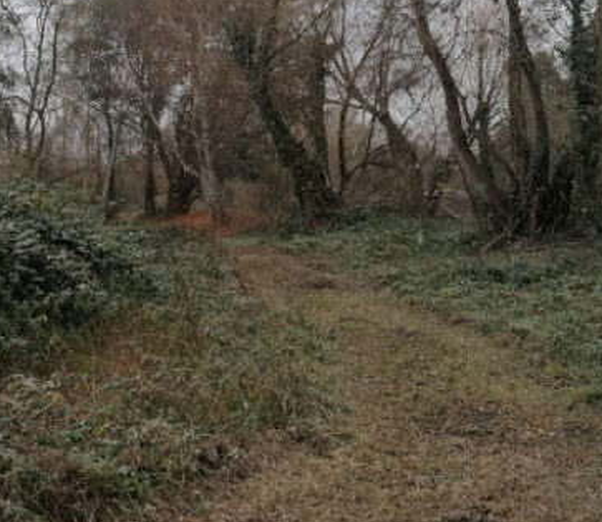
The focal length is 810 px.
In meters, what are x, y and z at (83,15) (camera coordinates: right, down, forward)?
(-7.60, -8.57, 27.24)

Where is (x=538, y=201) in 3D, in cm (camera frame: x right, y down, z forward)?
(415, -106, 1420)

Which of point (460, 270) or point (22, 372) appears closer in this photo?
point (22, 372)

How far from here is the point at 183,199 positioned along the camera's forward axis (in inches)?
1105

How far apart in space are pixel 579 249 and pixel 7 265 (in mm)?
8964

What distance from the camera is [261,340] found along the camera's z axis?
7.12m

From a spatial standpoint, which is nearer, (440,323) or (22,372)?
(22,372)

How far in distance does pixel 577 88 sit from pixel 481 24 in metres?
4.33

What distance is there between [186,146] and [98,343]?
780 inches

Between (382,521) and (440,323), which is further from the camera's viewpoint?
(440,323)

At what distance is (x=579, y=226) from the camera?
14.5 meters

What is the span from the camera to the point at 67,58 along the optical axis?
27755 mm

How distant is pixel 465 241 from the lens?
583 inches

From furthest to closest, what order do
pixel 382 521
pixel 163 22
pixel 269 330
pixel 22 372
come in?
pixel 163 22 > pixel 269 330 > pixel 22 372 > pixel 382 521

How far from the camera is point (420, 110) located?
2235 cm

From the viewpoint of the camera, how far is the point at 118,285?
8019 millimetres

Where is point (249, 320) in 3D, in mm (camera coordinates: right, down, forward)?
(-500, 565, 7892)

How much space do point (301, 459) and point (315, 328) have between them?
3.29 metres

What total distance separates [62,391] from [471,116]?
15.2 meters

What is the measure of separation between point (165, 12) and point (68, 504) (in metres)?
19.5

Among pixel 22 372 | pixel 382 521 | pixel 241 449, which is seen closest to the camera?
pixel 382 521

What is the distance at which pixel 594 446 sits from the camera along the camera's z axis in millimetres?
5050

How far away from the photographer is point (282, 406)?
544 cm
